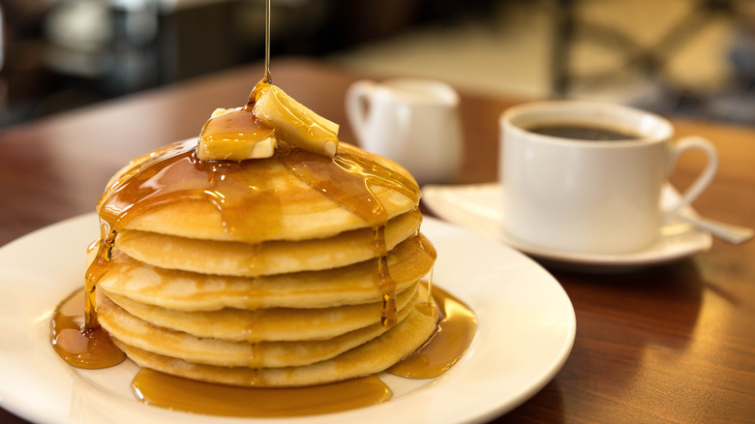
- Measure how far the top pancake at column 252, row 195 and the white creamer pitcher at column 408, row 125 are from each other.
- 287 mm.
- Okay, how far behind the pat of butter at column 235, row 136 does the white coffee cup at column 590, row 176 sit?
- 122 mm.
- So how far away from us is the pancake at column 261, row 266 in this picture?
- 424 mm.
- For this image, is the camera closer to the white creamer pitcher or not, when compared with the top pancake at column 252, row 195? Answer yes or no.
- No.
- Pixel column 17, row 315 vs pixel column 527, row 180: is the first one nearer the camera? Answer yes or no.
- Yes.
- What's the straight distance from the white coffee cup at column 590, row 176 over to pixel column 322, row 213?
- 183 mm.
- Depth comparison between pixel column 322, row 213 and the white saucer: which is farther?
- The white saucer.
